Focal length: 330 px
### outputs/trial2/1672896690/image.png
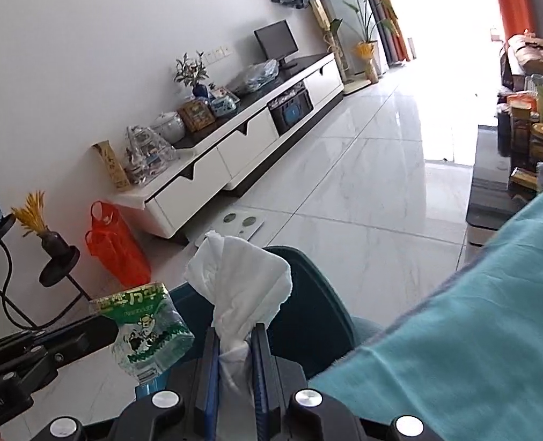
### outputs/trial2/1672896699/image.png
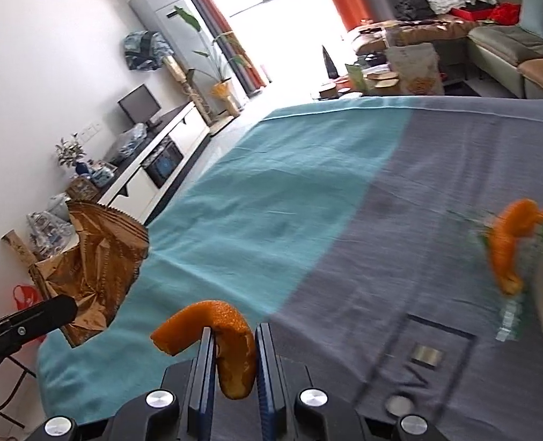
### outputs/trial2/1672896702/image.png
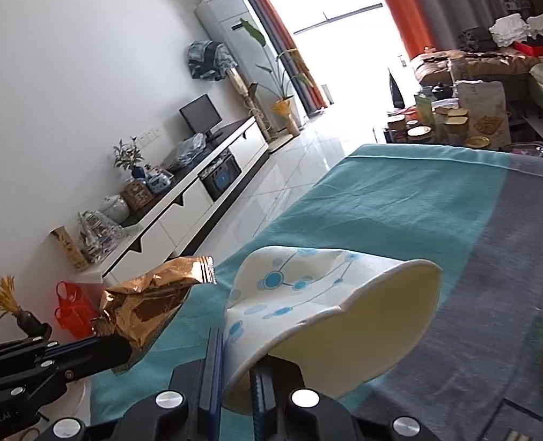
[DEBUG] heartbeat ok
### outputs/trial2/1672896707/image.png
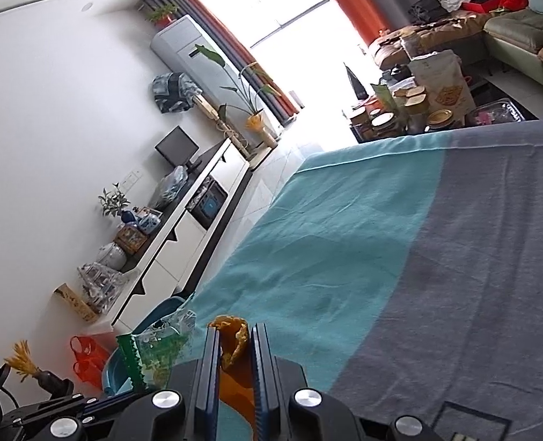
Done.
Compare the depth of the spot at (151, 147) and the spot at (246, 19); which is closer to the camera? Should be the spot at (151, 147).
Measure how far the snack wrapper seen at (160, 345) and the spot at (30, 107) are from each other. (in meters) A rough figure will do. About 2.3 m apart.
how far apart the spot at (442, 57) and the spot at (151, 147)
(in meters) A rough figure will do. Best guess: 2.2 m.
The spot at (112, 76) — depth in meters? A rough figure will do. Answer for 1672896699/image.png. The depth is 2.2 m.
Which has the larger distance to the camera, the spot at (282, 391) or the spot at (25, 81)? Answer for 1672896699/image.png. The spot at (25, 81), I'd say.
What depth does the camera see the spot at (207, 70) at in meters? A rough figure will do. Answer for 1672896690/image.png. It's about 1.8 m away.
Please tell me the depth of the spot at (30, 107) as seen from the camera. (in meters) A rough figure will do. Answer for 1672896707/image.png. I'd say 1.7 m.
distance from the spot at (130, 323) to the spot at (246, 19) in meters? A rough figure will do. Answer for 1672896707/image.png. About 3.2 m.
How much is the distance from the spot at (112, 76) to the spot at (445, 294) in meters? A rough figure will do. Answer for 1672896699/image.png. That's roughly 2.8 m.
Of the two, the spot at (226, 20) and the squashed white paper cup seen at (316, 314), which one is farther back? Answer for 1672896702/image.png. My answer is the spot at (226, 20).
